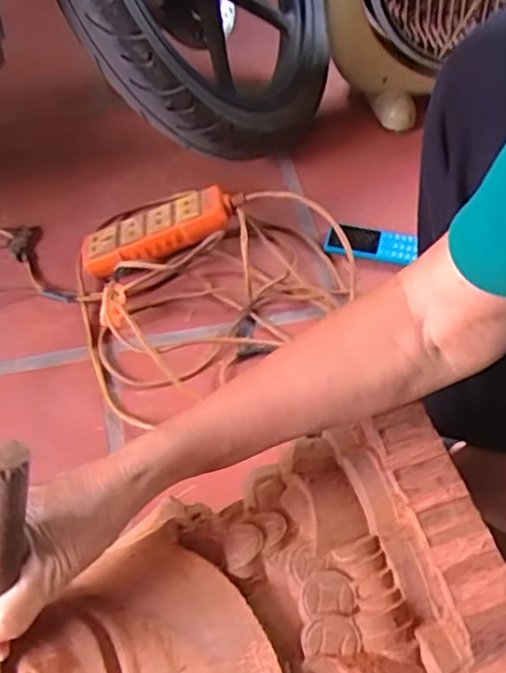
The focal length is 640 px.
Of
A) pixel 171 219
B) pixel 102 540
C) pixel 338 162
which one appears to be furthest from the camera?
pixel 338 162

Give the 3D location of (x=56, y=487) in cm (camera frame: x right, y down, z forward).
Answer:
(-11.5, 8.9, 37.9)

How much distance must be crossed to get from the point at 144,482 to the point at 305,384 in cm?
11.3

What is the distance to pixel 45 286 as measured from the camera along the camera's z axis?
32.51 inches

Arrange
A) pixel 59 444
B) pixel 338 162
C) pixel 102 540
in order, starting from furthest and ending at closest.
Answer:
pixel 338 162 → pixel 59 444 → pixel 102 540

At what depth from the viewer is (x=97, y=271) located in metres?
0.812

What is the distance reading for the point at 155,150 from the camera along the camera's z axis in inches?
40.47

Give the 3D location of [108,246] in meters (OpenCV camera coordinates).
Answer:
(-0.179, -0.112, 0.807)

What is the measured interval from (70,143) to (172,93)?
13.81 inches

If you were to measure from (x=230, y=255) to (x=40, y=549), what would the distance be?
54.9 centimetres

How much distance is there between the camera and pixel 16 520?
331 millimetres

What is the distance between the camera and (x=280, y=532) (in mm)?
426

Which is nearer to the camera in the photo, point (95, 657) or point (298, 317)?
point (95, 657)

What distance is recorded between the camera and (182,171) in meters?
0.943

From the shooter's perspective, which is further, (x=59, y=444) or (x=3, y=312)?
(x=3, y=312)

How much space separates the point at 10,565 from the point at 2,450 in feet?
0.243

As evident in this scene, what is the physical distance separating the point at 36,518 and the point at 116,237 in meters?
0.502

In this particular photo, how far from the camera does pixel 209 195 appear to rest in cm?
79.1

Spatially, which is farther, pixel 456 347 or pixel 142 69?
pixel 142 69

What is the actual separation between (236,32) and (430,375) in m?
0.774

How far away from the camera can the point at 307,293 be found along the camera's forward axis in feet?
2.647

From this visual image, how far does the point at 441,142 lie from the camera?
0.397 metres

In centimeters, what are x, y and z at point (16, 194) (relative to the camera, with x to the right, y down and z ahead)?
(-33.3, -20.0, 92.1)
